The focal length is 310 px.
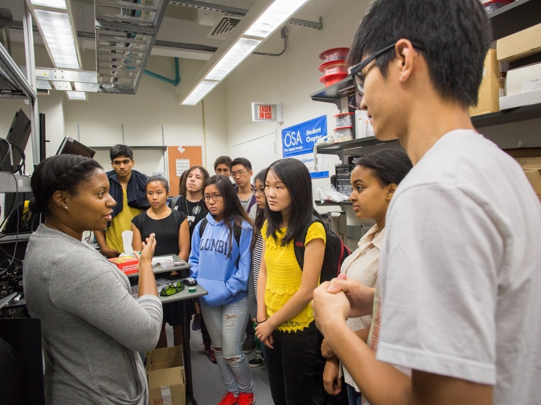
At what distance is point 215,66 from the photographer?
357 cm

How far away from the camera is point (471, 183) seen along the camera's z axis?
366mm

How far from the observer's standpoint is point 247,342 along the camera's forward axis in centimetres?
278

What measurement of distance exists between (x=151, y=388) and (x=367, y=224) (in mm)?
1885

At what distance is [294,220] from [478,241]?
1.20 metres

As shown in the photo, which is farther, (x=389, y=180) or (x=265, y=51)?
(x=265, y=51)

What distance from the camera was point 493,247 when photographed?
0.36 meters

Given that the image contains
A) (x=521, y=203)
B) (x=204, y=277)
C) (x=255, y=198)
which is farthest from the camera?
(x=255, y=198)

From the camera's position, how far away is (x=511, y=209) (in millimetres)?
377

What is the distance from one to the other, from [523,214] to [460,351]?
0.19 meters

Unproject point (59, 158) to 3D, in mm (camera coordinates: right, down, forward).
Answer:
(-699, -145, 1029)

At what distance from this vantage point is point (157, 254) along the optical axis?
8.12 ft

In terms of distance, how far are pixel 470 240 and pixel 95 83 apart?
3.81m

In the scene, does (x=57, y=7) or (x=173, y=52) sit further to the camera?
(x=173, y=52)

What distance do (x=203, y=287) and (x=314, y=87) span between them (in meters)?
2.61

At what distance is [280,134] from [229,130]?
197cm

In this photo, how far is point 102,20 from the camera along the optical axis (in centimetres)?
229

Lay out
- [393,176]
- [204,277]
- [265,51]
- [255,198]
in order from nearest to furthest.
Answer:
[393,176] < [204,277] < [255,198] < [265,51]

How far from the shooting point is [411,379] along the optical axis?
40 centimetres

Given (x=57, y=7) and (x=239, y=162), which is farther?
(x=239, y=162)

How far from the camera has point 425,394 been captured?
37 cm

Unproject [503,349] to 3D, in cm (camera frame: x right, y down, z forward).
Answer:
(29, 18, 40)

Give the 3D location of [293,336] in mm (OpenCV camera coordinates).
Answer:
(105, 622, 1461)
